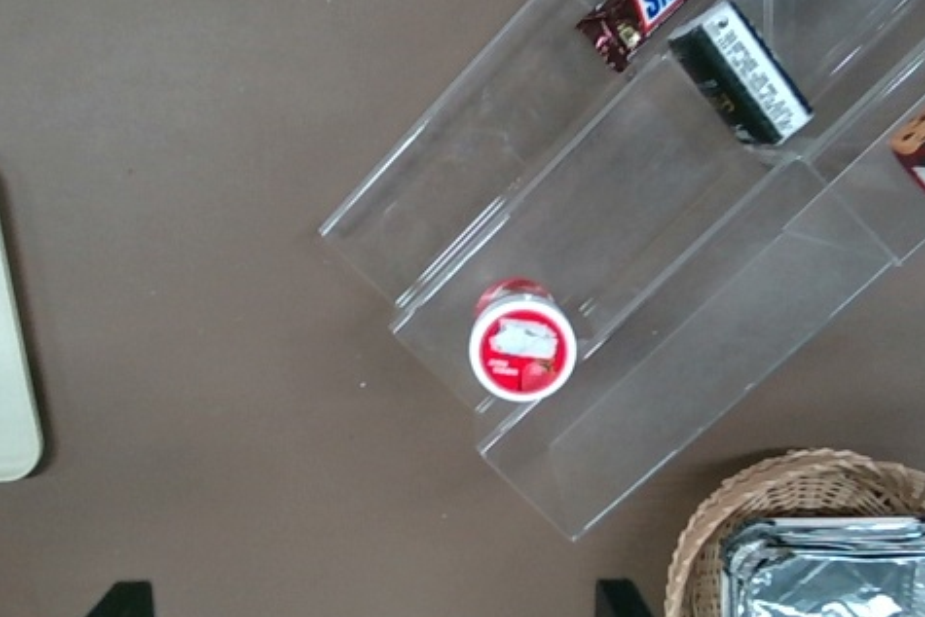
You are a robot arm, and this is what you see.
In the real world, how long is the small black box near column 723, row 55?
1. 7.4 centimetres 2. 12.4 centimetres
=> 1.
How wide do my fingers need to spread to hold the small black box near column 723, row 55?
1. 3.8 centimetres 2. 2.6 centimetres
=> 1.
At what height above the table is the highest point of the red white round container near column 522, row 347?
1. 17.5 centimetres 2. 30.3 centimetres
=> 1.
